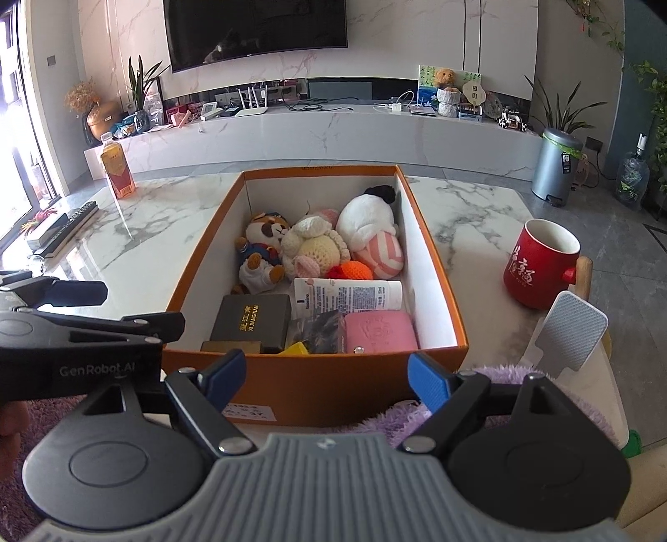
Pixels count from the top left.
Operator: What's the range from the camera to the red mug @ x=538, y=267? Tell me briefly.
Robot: Somewhere near 30.3cm.
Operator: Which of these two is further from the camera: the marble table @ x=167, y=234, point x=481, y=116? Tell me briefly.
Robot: Probably point x=481, y=116.
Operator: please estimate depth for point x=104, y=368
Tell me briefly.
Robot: I'd estimate 9.3cm.
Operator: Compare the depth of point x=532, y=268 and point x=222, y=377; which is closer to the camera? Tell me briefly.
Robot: Should be point x=222, y=377.
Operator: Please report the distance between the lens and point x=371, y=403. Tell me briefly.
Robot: Estimated at 21.1cm.
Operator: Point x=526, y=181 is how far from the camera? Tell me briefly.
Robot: The depth is 160.2cm.
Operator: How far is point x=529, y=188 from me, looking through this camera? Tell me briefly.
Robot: The camera is 153.4cm from point x=529, y=188.
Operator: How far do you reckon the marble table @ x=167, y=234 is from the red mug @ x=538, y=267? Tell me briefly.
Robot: Just about 58.3cm.
